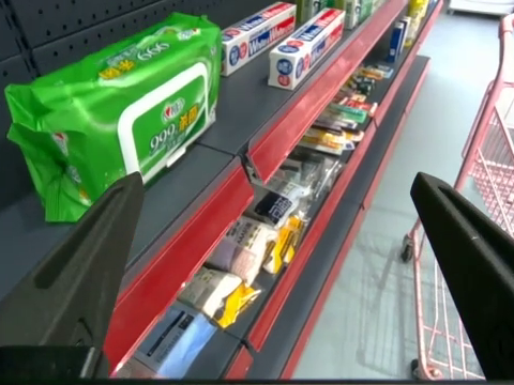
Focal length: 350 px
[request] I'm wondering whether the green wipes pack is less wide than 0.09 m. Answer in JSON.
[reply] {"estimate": false}
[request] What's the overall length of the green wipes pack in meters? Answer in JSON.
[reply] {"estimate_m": 0.186}
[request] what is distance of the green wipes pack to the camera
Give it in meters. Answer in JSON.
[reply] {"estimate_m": 0.244}
